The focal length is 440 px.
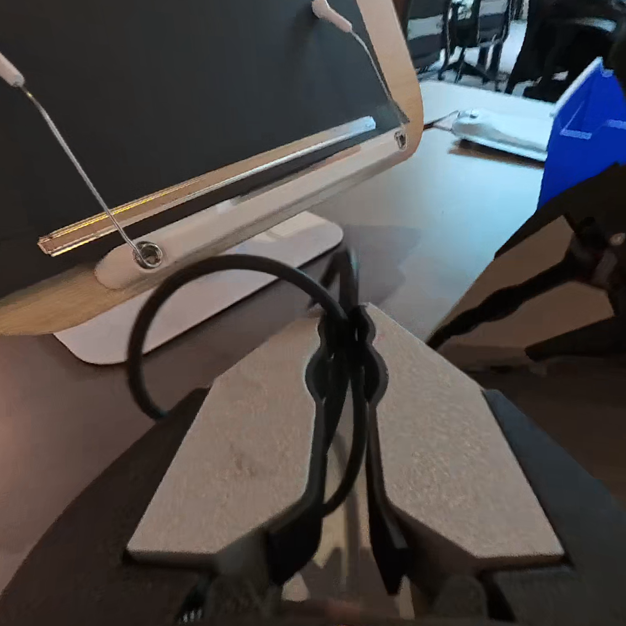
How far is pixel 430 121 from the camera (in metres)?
0.64

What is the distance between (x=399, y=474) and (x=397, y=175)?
45.8 cm

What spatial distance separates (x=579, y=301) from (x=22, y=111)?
0.24 m

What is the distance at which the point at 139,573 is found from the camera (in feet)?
0.20

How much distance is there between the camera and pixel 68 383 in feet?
0.87

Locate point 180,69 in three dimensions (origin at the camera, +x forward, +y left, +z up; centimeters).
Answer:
(22.6, 6.0, 11.3)

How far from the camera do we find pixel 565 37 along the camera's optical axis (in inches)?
65.34

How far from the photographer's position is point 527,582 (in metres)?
0.06

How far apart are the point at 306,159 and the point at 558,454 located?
8.83 inches

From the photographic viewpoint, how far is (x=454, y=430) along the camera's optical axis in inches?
3.20

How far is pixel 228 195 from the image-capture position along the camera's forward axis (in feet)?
0.76

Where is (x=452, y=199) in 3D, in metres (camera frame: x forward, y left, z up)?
(0.439, -0.142, 0.110)

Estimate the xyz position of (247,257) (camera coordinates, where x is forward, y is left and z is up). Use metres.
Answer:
(0.131, 0.017, 0.015)

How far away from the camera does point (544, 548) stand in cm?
5.9

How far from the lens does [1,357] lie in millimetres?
288
